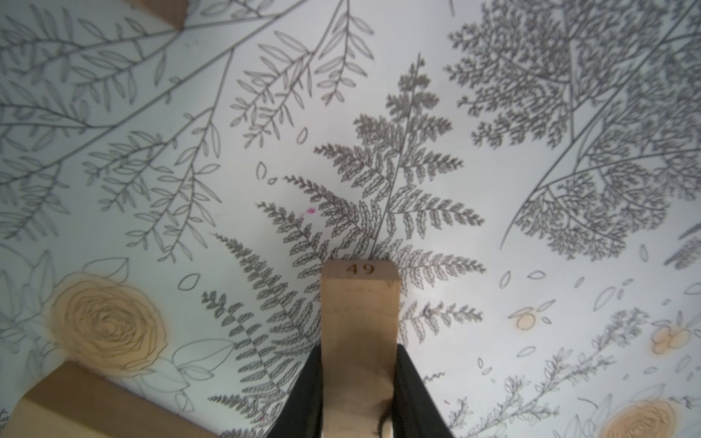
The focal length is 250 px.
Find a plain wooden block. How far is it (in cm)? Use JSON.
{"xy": [368, 339], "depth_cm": 8.2}
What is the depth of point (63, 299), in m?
0.086
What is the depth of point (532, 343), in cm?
10.2
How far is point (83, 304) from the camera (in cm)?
8.7
